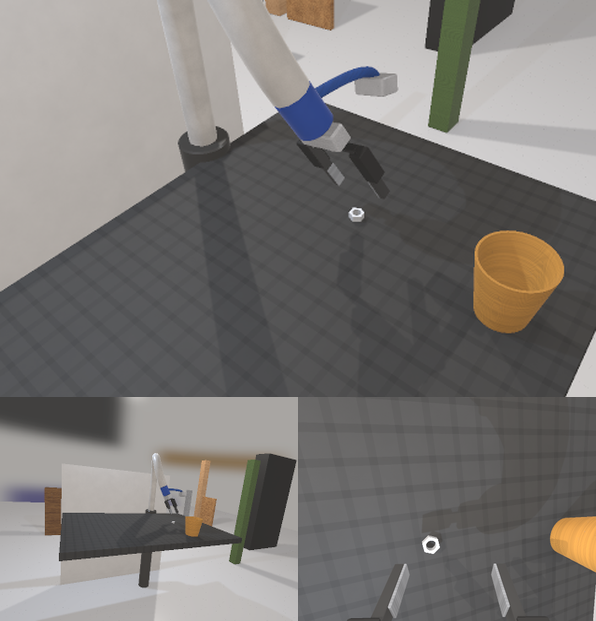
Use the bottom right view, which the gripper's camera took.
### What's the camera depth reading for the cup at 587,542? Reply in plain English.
The depth at the cup at 587,542 is 175 mm.

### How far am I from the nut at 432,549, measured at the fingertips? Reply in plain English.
The Euclidean distance from the gripper fingertips to the nut at 432,549 is 61 mm.

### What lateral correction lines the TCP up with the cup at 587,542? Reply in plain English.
The side-to-side move that centers the gripper on the cup at 587,542 is 174 mm right.

